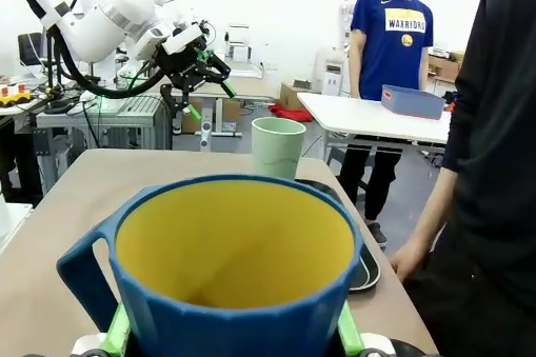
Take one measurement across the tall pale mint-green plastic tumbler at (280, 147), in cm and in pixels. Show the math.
True size ≈ 8.1 cm
Edges: (252, 144), (302, 151)
Size in the image = sqrt((302 - 252)^2 + (151 - 144)^2) = 50 px
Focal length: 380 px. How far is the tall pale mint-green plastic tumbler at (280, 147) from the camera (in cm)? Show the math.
Depth = focal length * true size / size in the image = 380 * 8.1 / 50 = 61.6 cm
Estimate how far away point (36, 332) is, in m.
0.385
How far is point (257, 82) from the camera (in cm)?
186.4
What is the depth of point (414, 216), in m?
2.543
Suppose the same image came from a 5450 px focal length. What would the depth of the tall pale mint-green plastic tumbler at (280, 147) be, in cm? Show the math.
Depth = focal length * true size / size in the image = 5450 * 8.1 / 50 = 882.9 cm
